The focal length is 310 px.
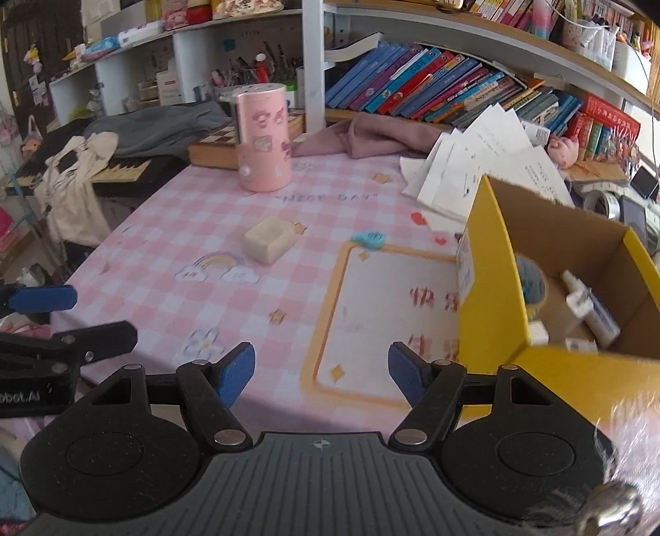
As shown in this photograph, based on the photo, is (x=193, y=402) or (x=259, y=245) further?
(x=259, y=245)

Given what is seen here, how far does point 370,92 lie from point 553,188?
47.3 centimetres

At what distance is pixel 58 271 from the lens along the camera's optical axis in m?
0.903

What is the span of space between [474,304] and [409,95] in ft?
1.897

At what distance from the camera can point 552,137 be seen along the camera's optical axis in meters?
0.529

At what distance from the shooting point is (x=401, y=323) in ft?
0.974

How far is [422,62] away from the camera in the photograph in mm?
551

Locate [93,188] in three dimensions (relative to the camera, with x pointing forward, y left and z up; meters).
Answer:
(0.554, 0.526, 0.201)

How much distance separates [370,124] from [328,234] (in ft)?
1.077

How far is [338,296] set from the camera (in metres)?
0.323

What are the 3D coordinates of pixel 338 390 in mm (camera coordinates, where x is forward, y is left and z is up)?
(249, -16, -98)

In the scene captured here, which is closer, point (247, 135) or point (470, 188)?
point (247, 135)

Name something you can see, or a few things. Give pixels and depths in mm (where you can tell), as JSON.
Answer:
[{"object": "yellow cardboard box", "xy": [491, 264], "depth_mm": 231}, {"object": "small white bottle", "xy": [604, 324]}]

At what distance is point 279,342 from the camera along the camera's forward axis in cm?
28.3

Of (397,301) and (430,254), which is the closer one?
(397,301)

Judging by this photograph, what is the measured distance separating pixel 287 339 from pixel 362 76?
0.639 metres

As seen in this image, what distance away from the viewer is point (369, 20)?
24.99 inches

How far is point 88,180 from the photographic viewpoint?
21.45 inches
